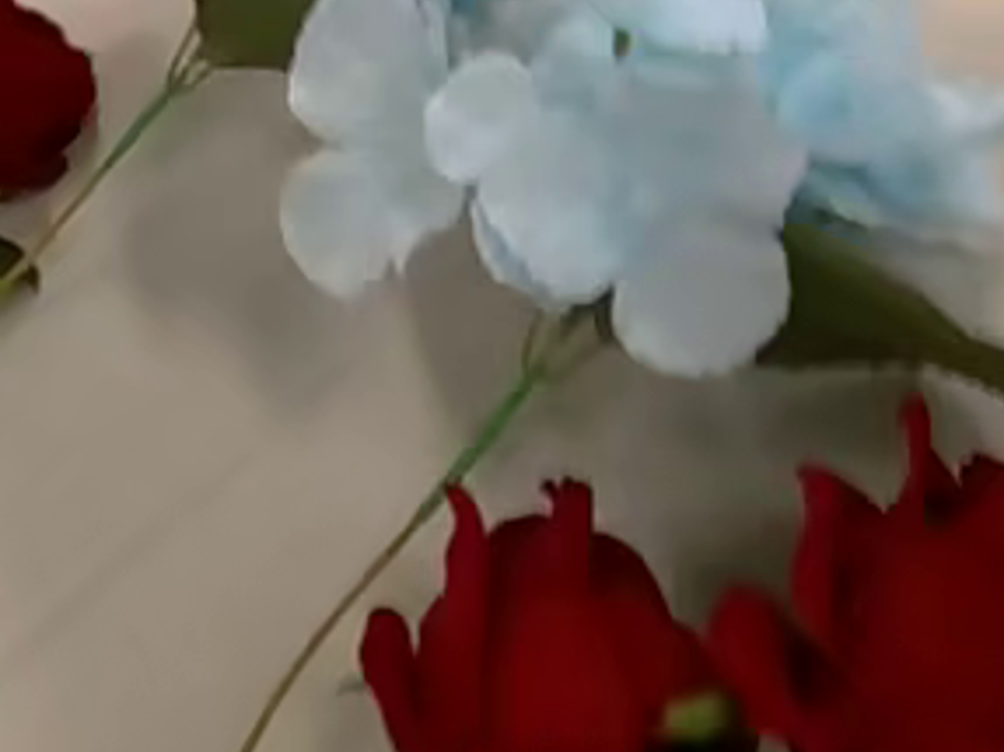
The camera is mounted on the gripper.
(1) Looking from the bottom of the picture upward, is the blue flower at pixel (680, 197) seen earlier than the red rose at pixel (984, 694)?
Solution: no
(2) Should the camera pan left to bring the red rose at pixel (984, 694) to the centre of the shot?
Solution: no
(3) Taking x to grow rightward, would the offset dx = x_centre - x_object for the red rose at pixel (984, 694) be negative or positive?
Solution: negative
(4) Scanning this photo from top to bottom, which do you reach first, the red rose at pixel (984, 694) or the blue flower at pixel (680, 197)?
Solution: the blue flower
